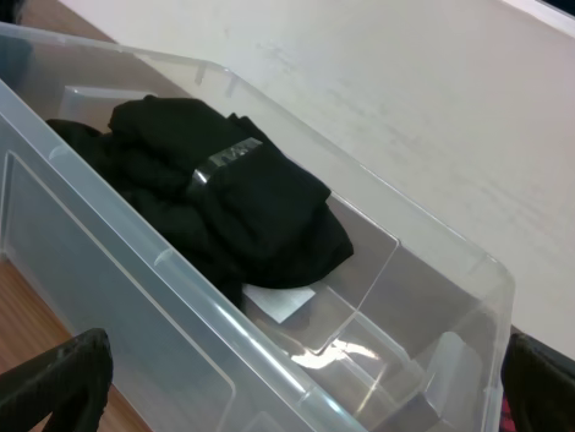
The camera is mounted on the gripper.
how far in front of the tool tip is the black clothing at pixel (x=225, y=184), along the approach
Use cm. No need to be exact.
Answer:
About 22 centimeters
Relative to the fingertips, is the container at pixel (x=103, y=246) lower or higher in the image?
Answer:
Higher
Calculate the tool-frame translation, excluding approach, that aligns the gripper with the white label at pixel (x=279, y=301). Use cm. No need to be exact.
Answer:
Left by 2 centimeters and down by 14 centimeters
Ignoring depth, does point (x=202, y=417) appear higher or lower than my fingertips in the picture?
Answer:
Lower
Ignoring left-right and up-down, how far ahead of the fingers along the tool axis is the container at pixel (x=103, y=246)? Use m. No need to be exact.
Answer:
About 0.10 meters
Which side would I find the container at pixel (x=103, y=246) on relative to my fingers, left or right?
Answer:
Left
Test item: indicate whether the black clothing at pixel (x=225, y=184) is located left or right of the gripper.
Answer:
Left
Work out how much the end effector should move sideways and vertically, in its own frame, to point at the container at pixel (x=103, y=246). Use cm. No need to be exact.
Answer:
Left by 10 centimeters and down by 2 centimeters
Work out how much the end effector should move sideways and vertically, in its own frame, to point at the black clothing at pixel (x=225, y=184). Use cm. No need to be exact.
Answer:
Left by 6 centimeters and down by 3 centimeters
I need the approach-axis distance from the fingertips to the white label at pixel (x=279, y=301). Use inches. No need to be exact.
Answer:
About 9 inches
